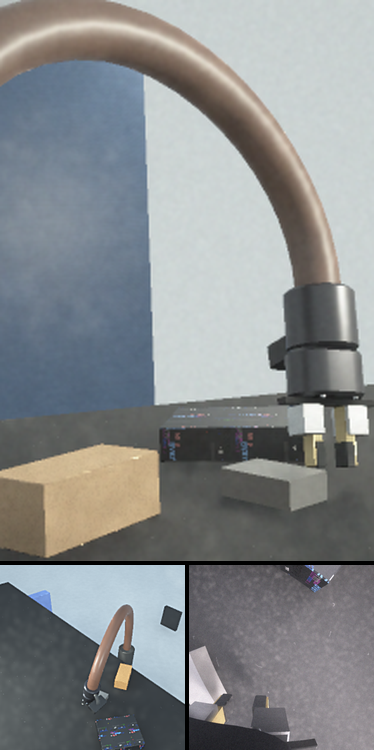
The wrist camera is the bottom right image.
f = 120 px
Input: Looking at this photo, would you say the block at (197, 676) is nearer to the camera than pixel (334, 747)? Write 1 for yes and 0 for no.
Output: 1
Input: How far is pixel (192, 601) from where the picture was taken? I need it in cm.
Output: around 8.2 cm
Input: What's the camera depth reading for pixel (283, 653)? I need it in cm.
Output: around 9.8 cm
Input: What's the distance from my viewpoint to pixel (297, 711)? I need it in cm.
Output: around 12.2 cm
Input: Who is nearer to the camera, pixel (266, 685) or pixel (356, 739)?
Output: pixel (266, 685)
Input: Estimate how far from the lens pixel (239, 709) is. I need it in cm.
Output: around 12.6 cm
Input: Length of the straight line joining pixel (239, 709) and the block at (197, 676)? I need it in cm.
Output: around 6.6 cm
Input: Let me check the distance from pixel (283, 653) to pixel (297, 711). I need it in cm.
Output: around 7.0 cm
